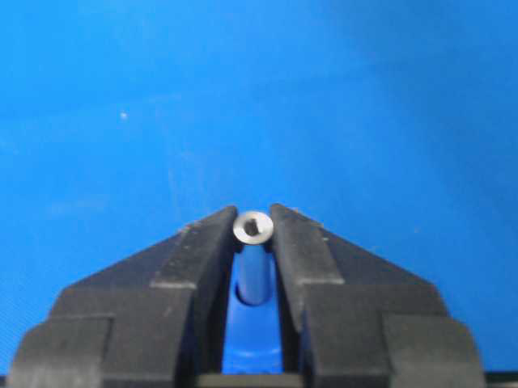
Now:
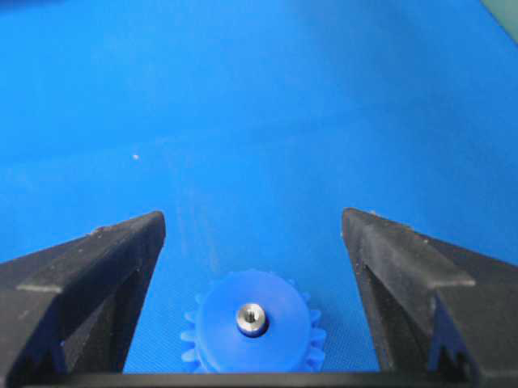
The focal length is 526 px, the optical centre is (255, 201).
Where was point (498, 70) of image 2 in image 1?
[516, 24]
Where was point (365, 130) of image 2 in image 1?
[373, 87]
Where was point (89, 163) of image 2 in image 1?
[73, 123]
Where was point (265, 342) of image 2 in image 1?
[268, 312]
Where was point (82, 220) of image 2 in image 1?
[65, 183]
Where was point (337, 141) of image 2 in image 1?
[343, 99]
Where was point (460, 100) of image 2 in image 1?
[475, 55]
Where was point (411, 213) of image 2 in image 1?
[424, 175]
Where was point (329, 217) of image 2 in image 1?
[336, 180]
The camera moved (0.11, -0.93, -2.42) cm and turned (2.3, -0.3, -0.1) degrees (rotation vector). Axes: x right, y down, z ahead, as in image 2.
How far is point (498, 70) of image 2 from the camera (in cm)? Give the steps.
In image 1: (516, 24)
Lens distortion: small
Corrected for the turn = (516, 24) rotated by (-2.3, 0.3, 0.1) degrees = (516, 47)
Shift in y = 47 − 70 = -23 px
Pixels from centre = 47 − 201 = -154 px
Depth = (focal length × move down − pixels from centre × move ahead) ÷ shift = (526 × (-0.93) − (-154) × (-2.42)) ÷ (-23) = (-489.18 − 372.68) ÷ (-23) = -861.86 ÷ (-23) = 37.5 cm
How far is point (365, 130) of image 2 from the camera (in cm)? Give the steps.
In image 1: (373, 87)
Lens distortion: small
Corrected for the turn = (373, 87) rotated by (-2.3, 0.3, 0.1) degrees = (375, 109)
Shift in y = 109 − 130 = -21 px
Pixels from centre = 109 − 201 = -92 px
Depth = (focal length × move down − pixels from centre × move ahead) ÷ shift = (526 × (-0.93) − (-92) × (-2.42)) ÷ (-21) = (-489.18 − 222.64) ÷ (-21) = -711.82 ÷ (-21) = 33.9 cm
